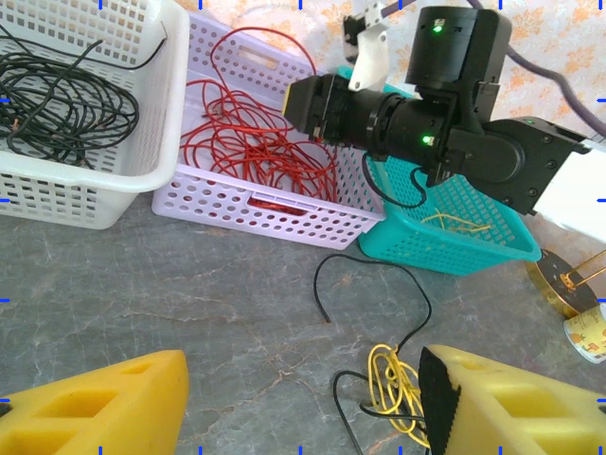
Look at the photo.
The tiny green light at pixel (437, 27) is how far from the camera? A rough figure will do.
281 mm.

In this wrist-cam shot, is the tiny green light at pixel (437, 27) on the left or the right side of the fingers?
Right.

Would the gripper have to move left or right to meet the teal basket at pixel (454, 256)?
Right.

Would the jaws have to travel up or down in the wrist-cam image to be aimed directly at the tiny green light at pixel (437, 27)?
Up.

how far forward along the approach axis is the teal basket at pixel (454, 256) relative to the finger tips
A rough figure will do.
357 mm.

